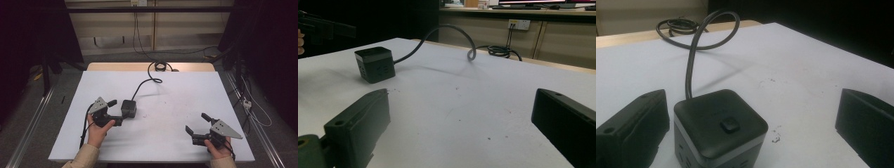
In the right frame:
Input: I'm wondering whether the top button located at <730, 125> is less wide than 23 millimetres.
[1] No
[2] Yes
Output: [2] Yes
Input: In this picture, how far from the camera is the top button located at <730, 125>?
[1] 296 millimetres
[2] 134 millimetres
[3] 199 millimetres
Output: [2] 134 millimetres
